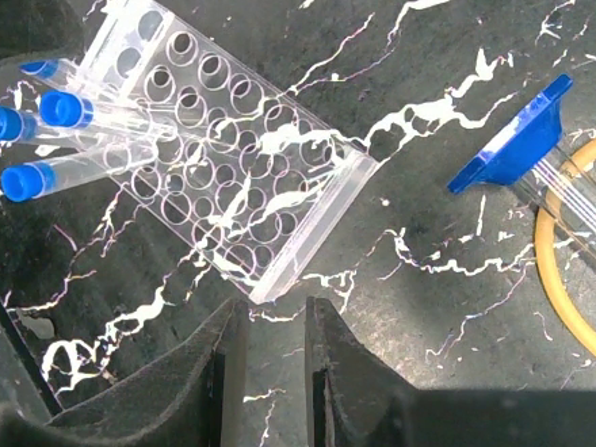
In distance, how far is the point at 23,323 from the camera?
0.33 m

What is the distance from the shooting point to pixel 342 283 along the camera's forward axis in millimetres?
268

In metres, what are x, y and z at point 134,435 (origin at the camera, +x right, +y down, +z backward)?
(-0.017, 0.022, -0.060)

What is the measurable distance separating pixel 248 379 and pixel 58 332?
4.44 inches

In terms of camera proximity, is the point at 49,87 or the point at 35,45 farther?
the point at 49,87

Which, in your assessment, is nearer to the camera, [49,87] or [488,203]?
[488,203]

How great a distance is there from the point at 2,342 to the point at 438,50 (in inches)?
11.04

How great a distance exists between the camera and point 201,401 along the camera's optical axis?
0.305ft

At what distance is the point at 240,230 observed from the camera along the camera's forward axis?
0.28 m

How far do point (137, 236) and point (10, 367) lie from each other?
0.11 m

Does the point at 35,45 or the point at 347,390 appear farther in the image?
the point at 35,45

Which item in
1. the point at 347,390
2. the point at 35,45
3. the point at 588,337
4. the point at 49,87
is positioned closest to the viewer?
the point at 347,390

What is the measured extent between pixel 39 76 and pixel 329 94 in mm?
155

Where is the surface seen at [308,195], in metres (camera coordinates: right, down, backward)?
(0.005, -0.013, -0.271)

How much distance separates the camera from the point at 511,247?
24.4cm

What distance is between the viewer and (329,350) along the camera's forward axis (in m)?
0.10

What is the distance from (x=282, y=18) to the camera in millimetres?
275

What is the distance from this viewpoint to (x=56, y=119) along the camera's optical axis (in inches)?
8.17

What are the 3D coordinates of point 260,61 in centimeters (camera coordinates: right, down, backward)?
(-1.7, -7.6, -27.9)

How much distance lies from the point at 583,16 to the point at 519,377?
149 millimetres

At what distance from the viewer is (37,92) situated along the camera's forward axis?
320 millimetres

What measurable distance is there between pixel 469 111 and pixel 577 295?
0.289 feet

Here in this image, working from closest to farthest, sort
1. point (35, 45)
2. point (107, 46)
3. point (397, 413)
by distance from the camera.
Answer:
1. point (397, 413)
2. point (35, 45)
3. point (107, 46)
